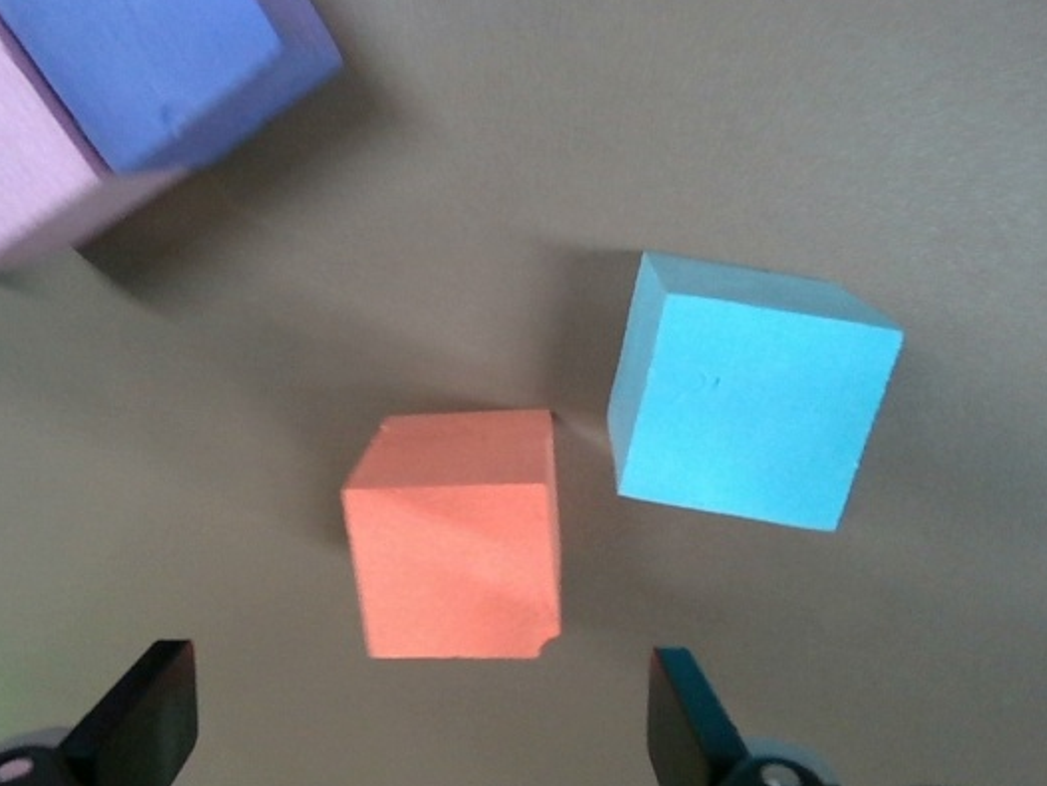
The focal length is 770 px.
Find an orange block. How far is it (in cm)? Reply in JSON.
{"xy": [452, 536], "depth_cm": 22.3}
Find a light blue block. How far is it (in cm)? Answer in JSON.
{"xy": [751, 394], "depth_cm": 20.1}
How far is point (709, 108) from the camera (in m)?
0.234
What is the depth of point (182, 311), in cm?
27.8
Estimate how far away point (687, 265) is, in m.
0.237
